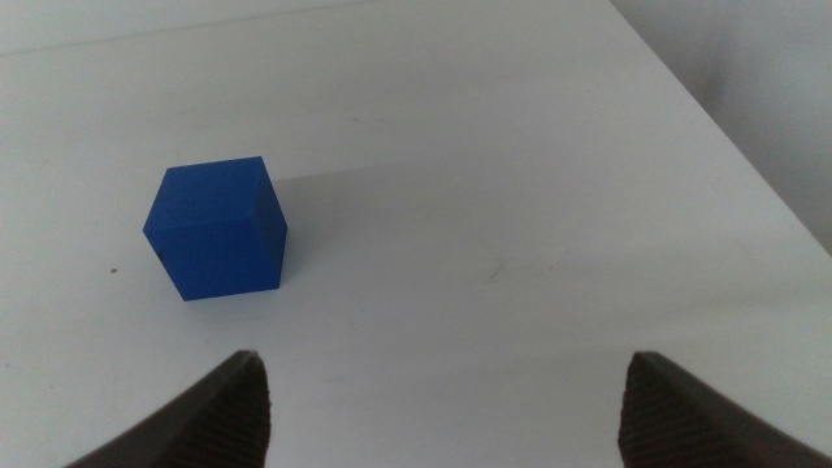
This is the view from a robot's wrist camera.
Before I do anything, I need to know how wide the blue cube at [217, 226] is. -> approximately 7.5 centimeters
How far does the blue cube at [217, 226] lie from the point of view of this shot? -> approximately 27.6 centimeters
